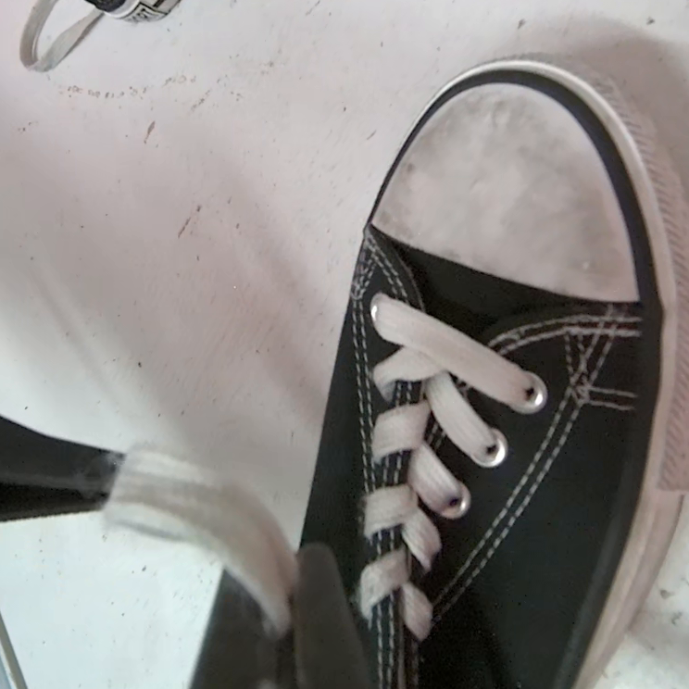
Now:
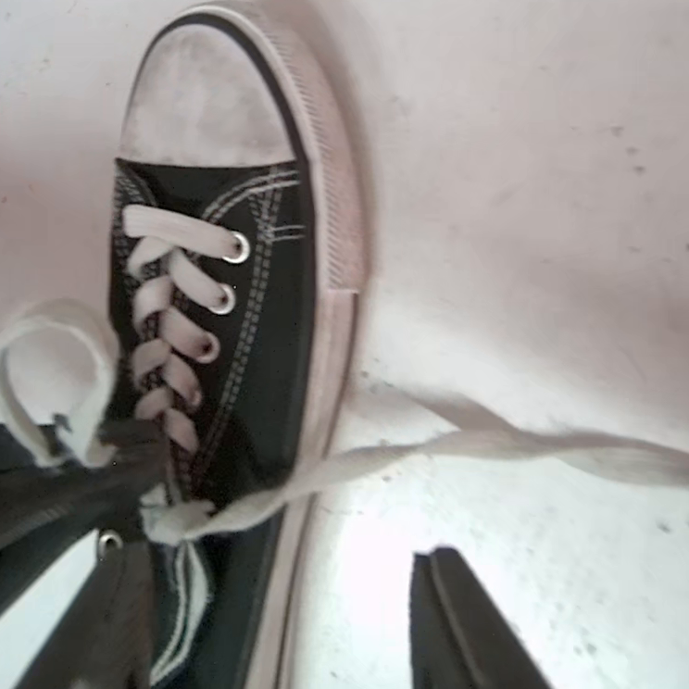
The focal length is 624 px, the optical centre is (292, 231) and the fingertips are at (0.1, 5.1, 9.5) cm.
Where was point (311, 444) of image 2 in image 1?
[587, 681]
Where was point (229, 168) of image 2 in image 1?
[541, 290]
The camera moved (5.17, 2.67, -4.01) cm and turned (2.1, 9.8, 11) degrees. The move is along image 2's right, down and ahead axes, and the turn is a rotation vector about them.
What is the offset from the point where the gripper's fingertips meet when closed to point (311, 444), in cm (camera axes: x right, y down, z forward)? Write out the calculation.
In image 1: (587, 681)
Lens distortion: small
Without the rotation = (587, 681) rotated by (-2.1, -9.8, -11) degrees = (547, 629)
Disparity in x = 547 - 311 = 236 px
Pixels from centre = 547 - 292 = 255 px
Depth = (focal length * move right - pixels from centre * move ahead) / disparity = (624 * 5.17 - 255 * (-4.01)) / 236 = (3226.08 - (-1022.55)) / 236 = 4248.63 / 236 = 18.0 cm
Right of the camera: about 0.6 cm
Down from the camera: about 5.7 cm
From the fingertips = (right, down, depth) - fingertips = (0.6, 5.7, 18.0) - (0.1, 5.1, 9.5) = (0.5, 0.6, 8.5) cm
Would closing now pinch that exact spot? no
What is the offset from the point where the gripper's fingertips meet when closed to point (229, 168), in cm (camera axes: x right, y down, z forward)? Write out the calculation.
In image 1: (541, 290)
Lens distortion: small
Without the rotation = (541, 290) rotated by (-2.1, -9.8, -11) degrees = (434, 273)
Disparity in x = 434 - 229 = 205 px
Pixels from centre = 434 - 292 = 142 px
Depth = (focal length * move right - pixels from centre * move ahead) / disparity = (624 * 5.17 - 142 * (-4.01)) / 205 = (3226.08 - (-569.42)) / 205 = 3795.5 / 205 = 18.5 cm
Right of the camera = (x - centre x) * depth / focal length = (229 - 292) * 18.5 / 624 = -1.9 cm
Down from the camera = (y - centre y) * depth / focal length = (168 - 231) * 18.5 / 624 = -1.9 cm
From the fingertips = (right, down, depth) - fingertips = (-1.9, -1.9, 18.5) - (0.1, 5.1, 9.5) = (-2.0, -7.0, 9.0) cm
Would closing now pinch that exact spot? no
